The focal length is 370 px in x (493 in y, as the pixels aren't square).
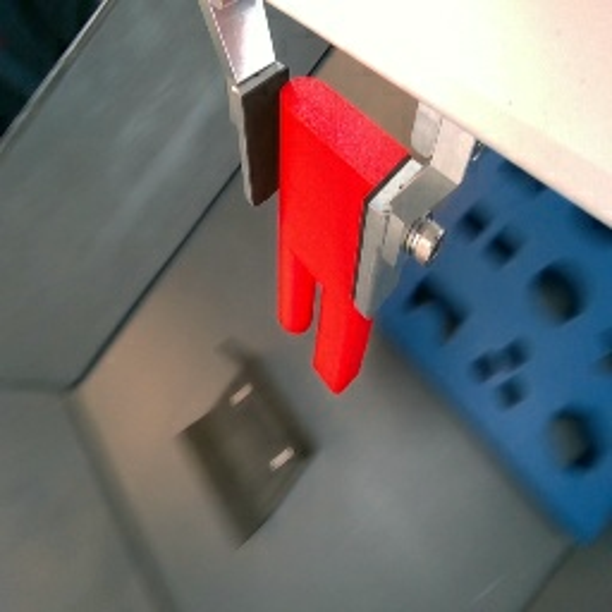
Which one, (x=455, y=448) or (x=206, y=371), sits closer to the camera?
(x=455, y=448)

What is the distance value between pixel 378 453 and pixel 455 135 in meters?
0.350

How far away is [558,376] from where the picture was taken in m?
0.324

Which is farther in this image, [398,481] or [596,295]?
[398,481]

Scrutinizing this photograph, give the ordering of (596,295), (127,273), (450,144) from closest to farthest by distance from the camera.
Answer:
(450,144) < (596,295) < (127,273)

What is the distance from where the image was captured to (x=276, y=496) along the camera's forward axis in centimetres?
41.6

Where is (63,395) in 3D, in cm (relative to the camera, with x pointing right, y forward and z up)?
(-33.5, 52.5, -9.6)

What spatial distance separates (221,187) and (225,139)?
4.9 centimetres

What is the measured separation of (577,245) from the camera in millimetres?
340

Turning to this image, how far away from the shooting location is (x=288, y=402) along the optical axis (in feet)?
1.442

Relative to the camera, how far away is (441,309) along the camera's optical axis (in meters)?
0.397

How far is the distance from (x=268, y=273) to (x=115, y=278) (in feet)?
0.704

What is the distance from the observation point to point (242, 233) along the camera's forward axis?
1.650 feet

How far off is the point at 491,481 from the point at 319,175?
0.339 m

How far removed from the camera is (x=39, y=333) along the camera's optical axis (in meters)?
0.503

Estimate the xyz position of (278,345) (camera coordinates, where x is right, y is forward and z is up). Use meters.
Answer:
(-0.025, 0.458, -0.036)

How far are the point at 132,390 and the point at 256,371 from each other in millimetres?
182

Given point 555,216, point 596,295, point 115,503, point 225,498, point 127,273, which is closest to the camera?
point 596,295

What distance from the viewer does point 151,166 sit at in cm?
49.1

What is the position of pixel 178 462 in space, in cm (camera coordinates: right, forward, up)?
(-15.1, 46.4, -14.7)

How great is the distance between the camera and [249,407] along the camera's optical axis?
0.444m

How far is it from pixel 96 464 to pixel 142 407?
0.081m

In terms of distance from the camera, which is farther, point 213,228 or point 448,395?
point 213,228
